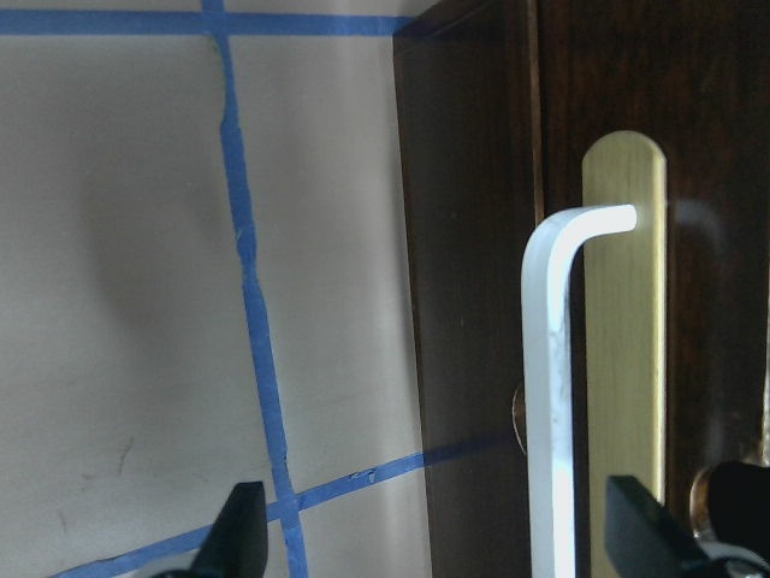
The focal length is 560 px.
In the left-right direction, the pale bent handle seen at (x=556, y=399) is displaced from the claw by 0.036 metres right.
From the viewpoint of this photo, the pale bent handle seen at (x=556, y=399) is 0.159 metres away.
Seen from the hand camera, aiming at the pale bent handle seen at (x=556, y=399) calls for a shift up.
